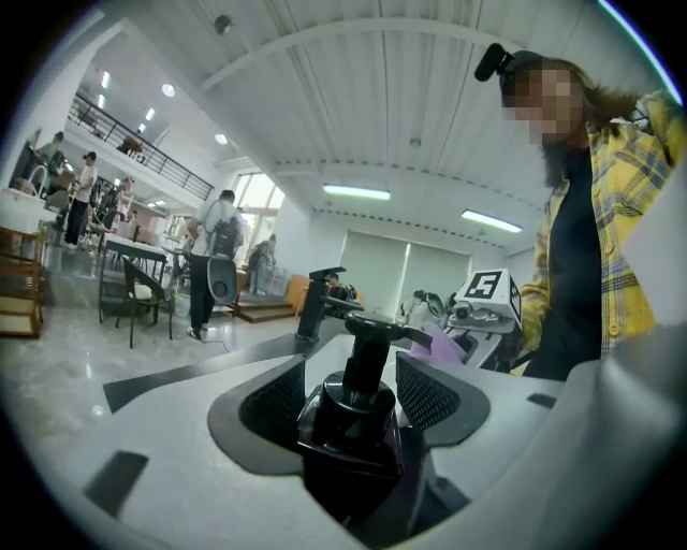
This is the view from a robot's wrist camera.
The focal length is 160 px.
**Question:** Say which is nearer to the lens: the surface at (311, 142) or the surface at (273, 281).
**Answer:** The surface at (311, 142) is nearer the lens.

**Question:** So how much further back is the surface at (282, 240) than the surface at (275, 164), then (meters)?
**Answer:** Approximately 2.1 metres.

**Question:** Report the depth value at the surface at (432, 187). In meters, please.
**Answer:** The depth is 2.4 metres.

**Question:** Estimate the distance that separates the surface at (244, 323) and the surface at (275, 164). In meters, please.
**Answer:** The distance is about 2.9 metres.

